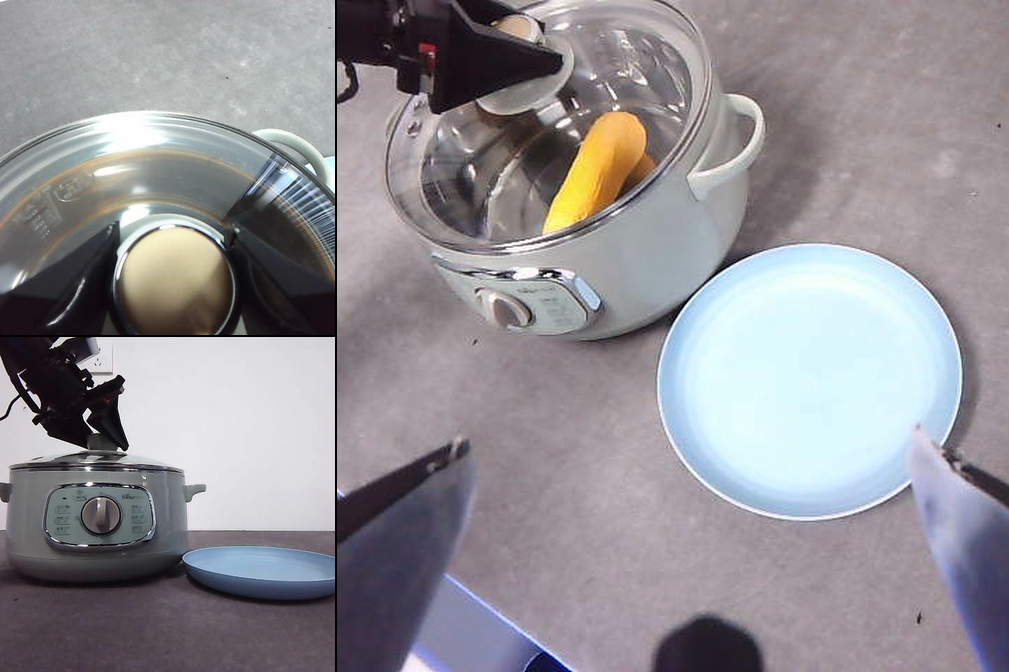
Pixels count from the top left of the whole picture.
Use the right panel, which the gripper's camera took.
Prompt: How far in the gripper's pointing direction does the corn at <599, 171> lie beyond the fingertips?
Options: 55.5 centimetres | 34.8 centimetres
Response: 34.8 centimetres

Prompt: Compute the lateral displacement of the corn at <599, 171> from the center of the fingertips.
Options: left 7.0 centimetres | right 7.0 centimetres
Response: left 7.0 centimetres

